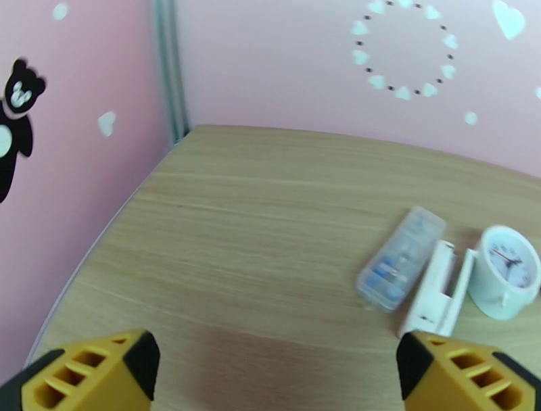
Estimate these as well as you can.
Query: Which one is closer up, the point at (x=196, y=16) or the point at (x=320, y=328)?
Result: The point at (x=320, y=328).
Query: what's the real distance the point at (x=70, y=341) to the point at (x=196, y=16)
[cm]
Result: 47.4 cm.
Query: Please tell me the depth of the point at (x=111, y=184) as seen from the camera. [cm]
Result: 34.9 cm.
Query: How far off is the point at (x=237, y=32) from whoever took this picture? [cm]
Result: 37.2 cm.
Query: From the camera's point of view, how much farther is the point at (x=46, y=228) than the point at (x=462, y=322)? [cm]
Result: 4.7 cm.
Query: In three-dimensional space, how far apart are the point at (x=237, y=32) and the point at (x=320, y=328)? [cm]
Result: 41.8 cm.
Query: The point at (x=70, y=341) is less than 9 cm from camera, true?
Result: No.
